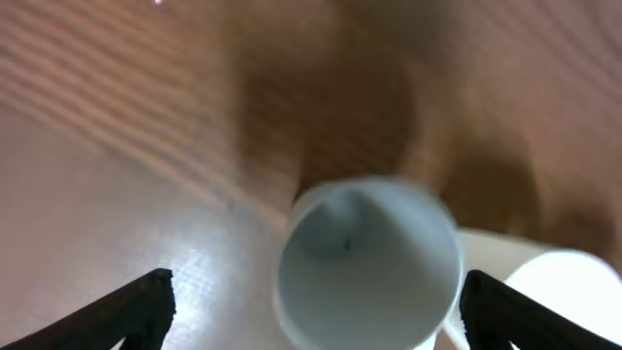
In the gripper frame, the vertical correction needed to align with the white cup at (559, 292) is 4.0 cm down.
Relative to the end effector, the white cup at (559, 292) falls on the right.
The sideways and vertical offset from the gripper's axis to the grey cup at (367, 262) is 3.4 cm to the right and 6.1 cm down.
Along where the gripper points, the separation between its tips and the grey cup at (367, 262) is 8.0 cm.
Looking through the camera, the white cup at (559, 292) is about 14.5 cm away.
